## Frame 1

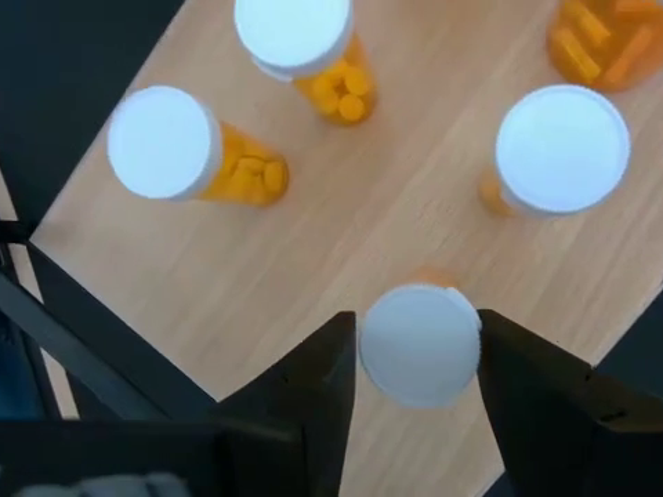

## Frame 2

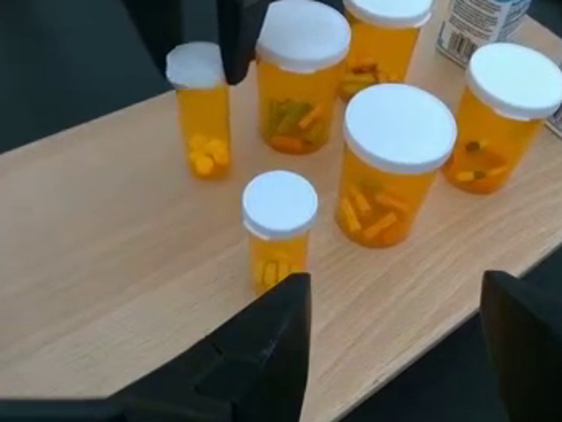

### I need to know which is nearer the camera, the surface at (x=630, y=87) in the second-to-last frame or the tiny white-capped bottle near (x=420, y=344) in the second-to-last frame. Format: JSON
{"result": "tiny white-capped bottle near (x=420, y=344) in the second-to-last frame"}

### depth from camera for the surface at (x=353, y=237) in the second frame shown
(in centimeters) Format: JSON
{"result_cm": 24.6}

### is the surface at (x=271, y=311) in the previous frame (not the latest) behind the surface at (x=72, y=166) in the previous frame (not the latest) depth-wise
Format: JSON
{"result": false}

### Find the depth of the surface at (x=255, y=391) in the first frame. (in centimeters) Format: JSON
{"result_cm": 6.8}

